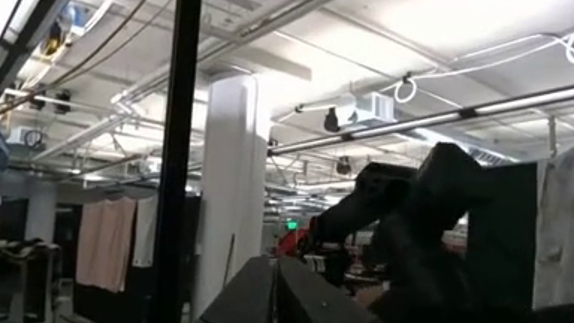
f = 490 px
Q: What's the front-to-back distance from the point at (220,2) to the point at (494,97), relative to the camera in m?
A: From the viewpoint, the point at (494,97) is farther than the point at (220,2) by approximately 1.55 m.
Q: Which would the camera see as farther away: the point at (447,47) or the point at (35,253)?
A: Between the point at (447,47) and the point at (35,253), the one lying at greater depth is the point at (447,47).
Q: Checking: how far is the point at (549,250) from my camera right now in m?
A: From where the picture was taken, the point at (549,250) is about 2.28 m away.
